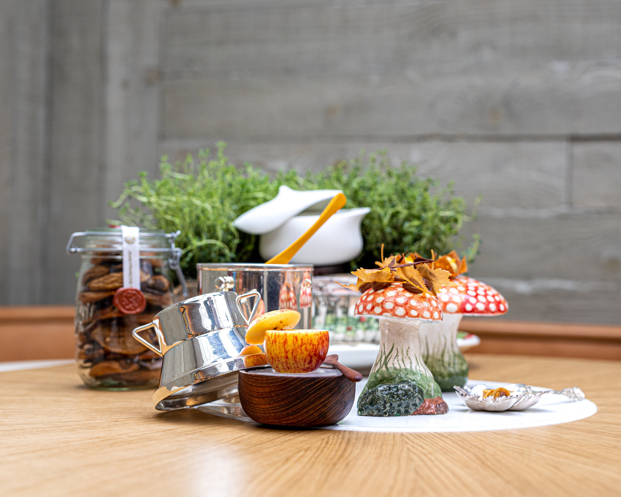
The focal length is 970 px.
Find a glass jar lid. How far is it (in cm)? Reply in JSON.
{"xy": [116, 243], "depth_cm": 107.8}
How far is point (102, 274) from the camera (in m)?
1.071
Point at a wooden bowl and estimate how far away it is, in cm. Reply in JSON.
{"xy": [296, 397], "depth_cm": 83.8}
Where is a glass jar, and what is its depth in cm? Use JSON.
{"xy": [112, 322], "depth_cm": 105.7}
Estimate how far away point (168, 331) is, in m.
0.917
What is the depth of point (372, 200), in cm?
132.7
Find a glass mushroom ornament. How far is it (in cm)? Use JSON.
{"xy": [400, 337], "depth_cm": 92.8}
